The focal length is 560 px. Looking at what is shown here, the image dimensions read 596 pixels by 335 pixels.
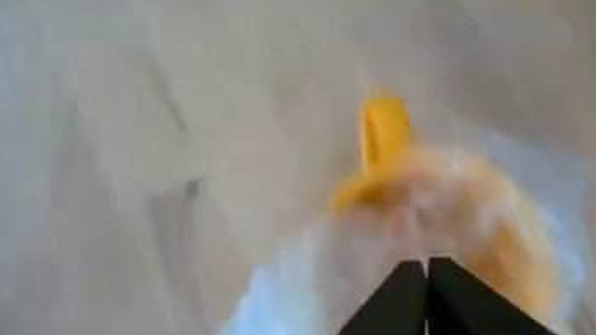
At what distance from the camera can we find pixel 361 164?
0.296 meters

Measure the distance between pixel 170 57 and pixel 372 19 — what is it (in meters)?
0.110

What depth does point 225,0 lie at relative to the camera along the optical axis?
1.021 ft

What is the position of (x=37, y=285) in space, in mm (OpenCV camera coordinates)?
(-118, 55, 276)

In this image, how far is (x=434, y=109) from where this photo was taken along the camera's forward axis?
30.4 cm

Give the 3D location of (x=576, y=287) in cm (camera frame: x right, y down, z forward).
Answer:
(15.3, 6.6, 28.8)

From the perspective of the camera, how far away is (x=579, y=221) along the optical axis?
0.296 metres

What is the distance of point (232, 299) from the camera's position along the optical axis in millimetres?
279

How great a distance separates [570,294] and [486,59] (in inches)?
5.53

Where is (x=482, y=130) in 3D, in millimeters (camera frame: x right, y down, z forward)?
(104, -21, 304)

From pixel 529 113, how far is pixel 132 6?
222mm

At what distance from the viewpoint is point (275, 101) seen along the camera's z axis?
11.85 inches

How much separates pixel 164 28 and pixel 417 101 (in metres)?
0.138

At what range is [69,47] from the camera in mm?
301

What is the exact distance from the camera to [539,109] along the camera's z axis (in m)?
0.308

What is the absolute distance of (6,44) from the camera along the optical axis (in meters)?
0.300

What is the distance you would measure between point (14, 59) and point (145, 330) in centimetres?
14.7

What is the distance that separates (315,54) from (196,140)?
0.256 feet
